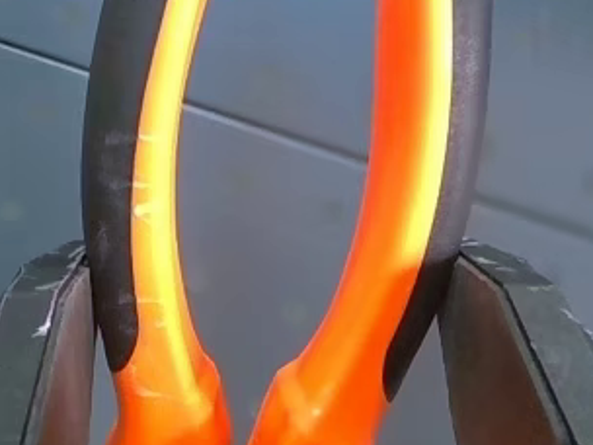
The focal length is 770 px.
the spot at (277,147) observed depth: 7.2 in
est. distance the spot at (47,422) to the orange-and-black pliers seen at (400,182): 2.4 in
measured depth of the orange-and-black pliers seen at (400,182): 4.7 in
